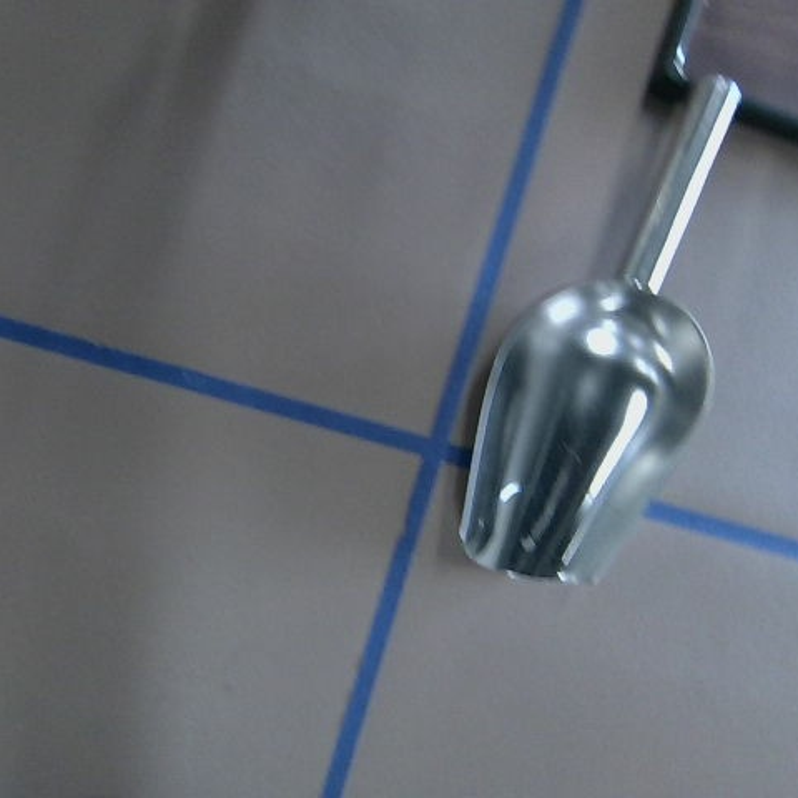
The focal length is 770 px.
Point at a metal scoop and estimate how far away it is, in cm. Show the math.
Location: (587, 428)
Edges: (557, 293), (713, 389)
Apparent size = √((713 - 557)² + (389 - 293)²) = 183 px
Actual size ≈ 8.6 cm
Depth = focal length · actual size / apparent size = 770 · 8.6 / 183 = 36.2 cm
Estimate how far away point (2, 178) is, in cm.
36.5
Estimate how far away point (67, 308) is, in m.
0.367
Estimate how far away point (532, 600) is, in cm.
38.3
